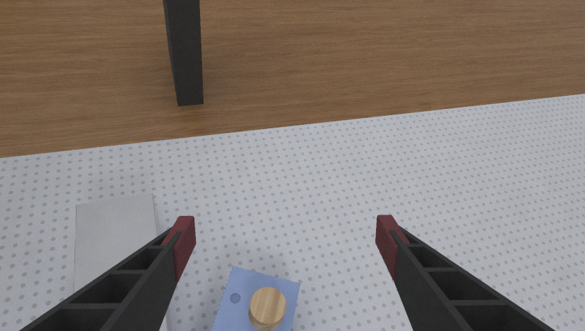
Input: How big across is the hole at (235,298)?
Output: 1 cm
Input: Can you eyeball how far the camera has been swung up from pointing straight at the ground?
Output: 40°
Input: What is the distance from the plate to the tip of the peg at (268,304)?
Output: 2 cm
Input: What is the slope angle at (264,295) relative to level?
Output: 0°
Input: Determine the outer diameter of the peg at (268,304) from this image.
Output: 3 cm
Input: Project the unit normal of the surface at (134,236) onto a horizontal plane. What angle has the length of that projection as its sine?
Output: 0°
